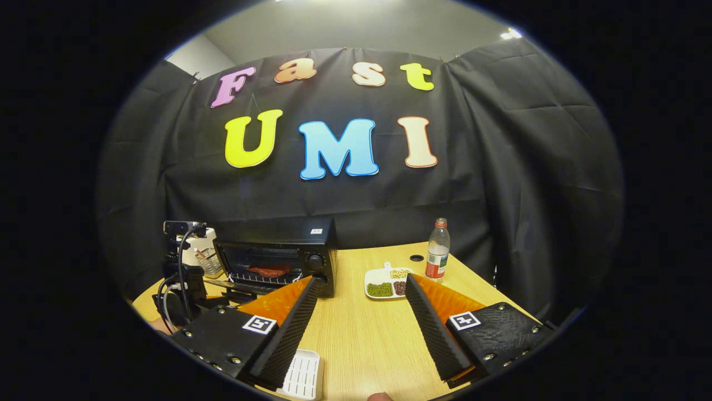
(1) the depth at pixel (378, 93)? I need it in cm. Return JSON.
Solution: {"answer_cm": 68.5}
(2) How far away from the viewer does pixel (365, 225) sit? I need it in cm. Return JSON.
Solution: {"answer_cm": 74.3}
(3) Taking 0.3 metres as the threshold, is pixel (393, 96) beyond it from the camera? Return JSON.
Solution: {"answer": true}
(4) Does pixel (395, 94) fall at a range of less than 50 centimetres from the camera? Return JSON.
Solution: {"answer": false}
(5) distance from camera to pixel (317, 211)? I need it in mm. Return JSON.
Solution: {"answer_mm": 725}
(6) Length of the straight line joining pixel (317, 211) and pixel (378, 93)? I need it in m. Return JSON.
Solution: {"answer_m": 0.680}
